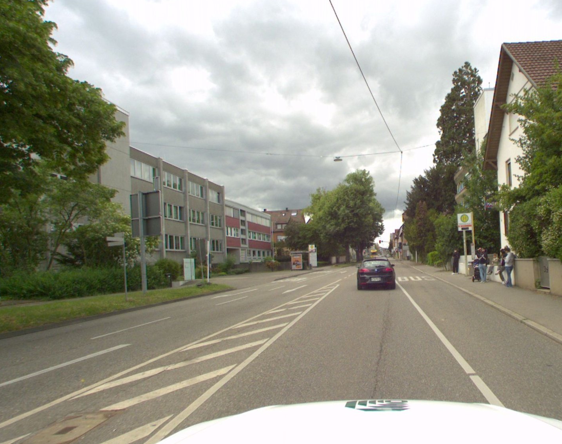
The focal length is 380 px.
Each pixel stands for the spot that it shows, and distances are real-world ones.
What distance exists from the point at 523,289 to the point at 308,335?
8600mm

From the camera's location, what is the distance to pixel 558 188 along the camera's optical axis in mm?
8754

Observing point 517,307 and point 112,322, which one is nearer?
point 517,307

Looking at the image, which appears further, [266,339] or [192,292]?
[192,292]

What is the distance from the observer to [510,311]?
789cm

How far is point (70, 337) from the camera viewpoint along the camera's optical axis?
9626mm

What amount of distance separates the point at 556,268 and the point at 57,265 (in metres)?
25.8

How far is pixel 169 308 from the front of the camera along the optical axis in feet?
46.9

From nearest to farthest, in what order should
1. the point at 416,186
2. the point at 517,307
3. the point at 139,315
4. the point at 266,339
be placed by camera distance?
the point at 266,339
the point at 517,307
the point at 139,315
the point at 416,186

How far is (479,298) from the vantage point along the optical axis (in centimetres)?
1083

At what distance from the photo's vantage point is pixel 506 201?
40.7ft

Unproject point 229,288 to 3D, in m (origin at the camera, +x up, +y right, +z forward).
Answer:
(-4.03, -2.87, 24.51)

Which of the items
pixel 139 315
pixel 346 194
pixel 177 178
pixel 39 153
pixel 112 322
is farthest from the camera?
pixel 346 194

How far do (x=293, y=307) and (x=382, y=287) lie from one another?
256 inches

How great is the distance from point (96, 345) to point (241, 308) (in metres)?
4.63

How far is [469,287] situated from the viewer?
13.9m

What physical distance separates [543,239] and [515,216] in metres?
2.25

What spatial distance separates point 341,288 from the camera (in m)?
16.6

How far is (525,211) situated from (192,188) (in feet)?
148

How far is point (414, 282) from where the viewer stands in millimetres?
17917

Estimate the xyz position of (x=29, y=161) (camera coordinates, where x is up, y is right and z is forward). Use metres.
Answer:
(1.91, -8.12, 15.58)

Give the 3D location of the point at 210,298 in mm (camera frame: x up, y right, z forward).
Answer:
(-3263, -2781, 17188)

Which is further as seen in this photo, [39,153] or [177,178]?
[177,178]
